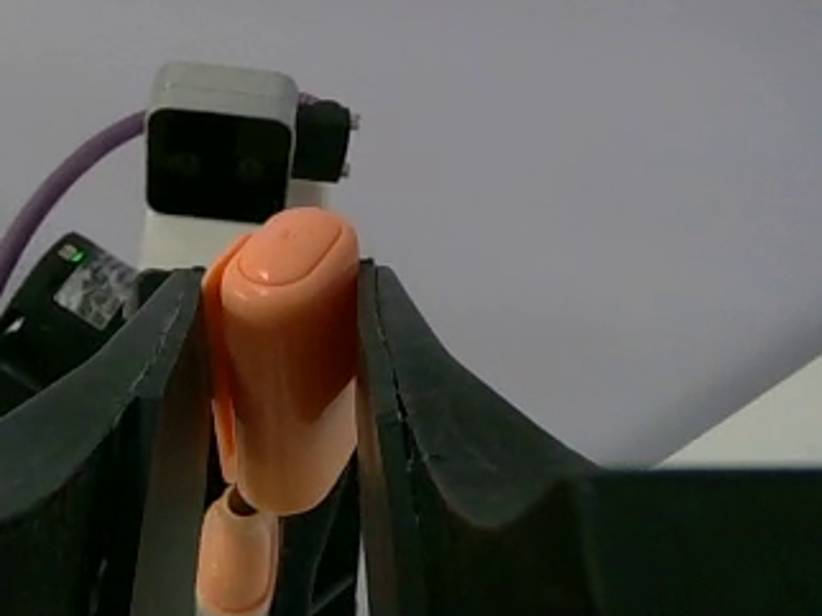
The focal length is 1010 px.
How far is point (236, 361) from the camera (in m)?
0.138
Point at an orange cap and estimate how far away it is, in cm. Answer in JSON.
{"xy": [284, 287], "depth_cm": 13.5}
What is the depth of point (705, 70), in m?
0.643
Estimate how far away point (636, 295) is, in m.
0.687
